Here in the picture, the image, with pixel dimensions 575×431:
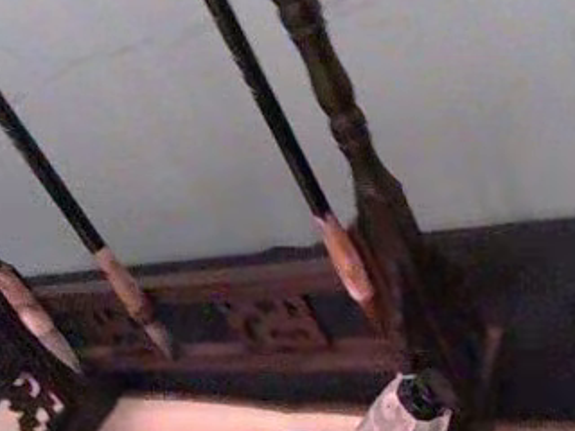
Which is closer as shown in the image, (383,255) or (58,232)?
(383,255)

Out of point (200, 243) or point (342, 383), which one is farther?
point (200, 243)

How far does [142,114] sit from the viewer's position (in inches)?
20.17

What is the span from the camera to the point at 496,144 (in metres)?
0.407

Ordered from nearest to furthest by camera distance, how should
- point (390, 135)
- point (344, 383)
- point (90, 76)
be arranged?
1. point (344, 383)
2. point (390, 135)
3. point (90, 76)

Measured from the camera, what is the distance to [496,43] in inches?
14.54

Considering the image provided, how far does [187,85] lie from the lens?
0.477 meters

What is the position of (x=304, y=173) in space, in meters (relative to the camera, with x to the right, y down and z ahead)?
(0.006, -0.014, 0.240)

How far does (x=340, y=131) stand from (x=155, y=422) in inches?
10.36

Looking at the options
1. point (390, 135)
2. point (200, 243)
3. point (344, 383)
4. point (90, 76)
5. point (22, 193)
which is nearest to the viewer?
point (344, 383)

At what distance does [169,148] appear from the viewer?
522 millimetres

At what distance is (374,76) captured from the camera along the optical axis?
413mm

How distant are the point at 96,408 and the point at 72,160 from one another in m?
0.219

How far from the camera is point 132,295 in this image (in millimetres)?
327

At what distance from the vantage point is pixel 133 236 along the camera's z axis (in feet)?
1.993

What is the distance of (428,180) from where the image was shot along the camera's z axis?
0.443m

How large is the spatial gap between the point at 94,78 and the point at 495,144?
283 millimetres

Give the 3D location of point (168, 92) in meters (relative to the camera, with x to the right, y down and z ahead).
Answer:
(-0.081, -0.084, 0.489)

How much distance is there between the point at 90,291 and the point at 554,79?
264 mm

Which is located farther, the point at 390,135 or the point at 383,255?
the point at 390,135

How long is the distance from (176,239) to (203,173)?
0.278 ft

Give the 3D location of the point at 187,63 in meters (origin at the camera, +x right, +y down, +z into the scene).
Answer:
(-0.065, -0.099, 0.466)

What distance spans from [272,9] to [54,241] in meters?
0.357
